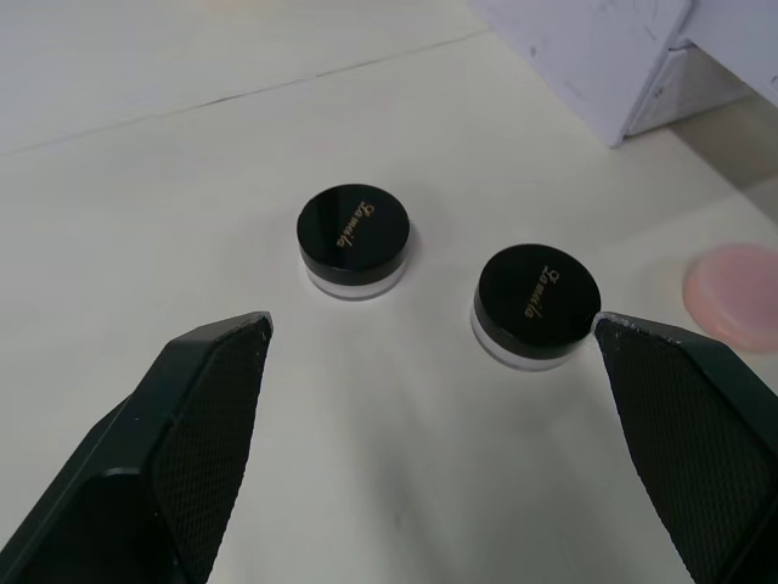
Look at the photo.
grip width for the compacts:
4.9 cm
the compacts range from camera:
21.7 cm
